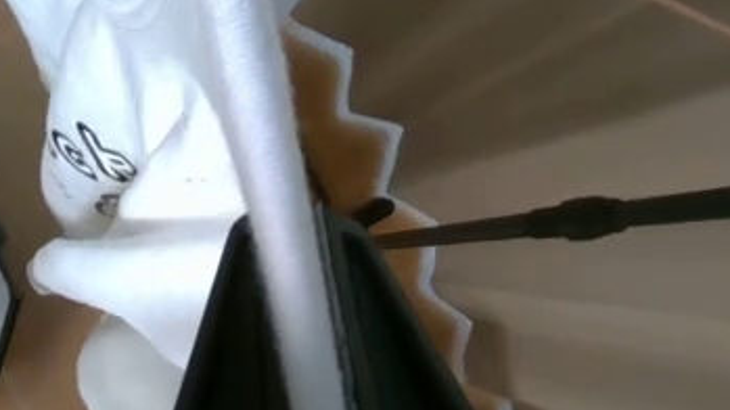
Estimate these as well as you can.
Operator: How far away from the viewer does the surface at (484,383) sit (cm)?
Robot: 138.1cm.
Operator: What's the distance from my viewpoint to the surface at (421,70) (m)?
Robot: 1.076m.
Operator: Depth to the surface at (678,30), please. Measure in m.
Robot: 0.684m.
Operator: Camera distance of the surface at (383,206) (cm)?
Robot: 131.9cm.
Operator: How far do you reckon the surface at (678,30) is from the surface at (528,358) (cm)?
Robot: 64.8cm.
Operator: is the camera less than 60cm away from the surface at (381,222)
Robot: No.
